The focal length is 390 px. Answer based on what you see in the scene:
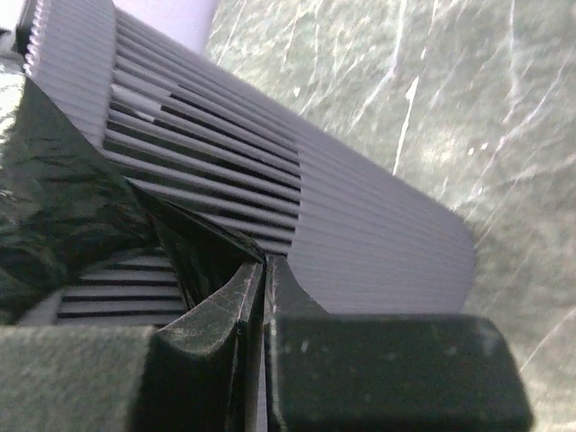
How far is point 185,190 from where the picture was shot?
5.57 inches

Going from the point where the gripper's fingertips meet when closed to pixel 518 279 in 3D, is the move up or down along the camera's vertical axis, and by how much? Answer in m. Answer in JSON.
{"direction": "down", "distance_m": 0.027}

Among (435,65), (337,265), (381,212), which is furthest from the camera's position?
(435,65)

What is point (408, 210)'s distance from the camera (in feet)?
0.791

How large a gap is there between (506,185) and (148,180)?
26.7 centimetres

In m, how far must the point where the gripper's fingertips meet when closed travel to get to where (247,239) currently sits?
0.012

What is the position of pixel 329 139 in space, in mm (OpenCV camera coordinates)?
(22, -40, 206)

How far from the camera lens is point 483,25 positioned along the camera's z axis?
33.3 cm

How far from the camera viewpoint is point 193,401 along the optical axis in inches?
1.90

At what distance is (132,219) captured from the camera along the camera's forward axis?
0.123m

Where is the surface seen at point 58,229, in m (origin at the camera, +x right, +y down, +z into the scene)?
(-0.066, 0.004, 0.110)

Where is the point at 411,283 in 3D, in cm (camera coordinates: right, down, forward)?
(7.5, 4.1, 23.9)

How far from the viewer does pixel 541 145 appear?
0.282 m

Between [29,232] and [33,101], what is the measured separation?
39 millimetres

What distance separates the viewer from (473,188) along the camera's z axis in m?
0.313

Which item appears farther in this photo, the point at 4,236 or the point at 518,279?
the point at 518,279

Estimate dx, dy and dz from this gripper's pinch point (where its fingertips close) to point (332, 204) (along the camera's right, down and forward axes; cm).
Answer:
(2.9, -2.4, 4.3)

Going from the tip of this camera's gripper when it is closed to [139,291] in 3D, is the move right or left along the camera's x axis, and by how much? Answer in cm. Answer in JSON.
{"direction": "left", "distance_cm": 4.1}

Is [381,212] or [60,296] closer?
[60,296]

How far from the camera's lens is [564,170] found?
0.268m

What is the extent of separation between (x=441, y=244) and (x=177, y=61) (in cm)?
20.2

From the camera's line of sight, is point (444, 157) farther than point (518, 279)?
Yes

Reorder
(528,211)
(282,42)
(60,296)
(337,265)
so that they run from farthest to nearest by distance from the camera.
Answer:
(282,42) → (528,211) → (337,265) → (60,296)

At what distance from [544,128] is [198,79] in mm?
256

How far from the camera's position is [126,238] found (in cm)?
12.3

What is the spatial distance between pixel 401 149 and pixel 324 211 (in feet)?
0.698

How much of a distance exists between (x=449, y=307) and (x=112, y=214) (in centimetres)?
23.9
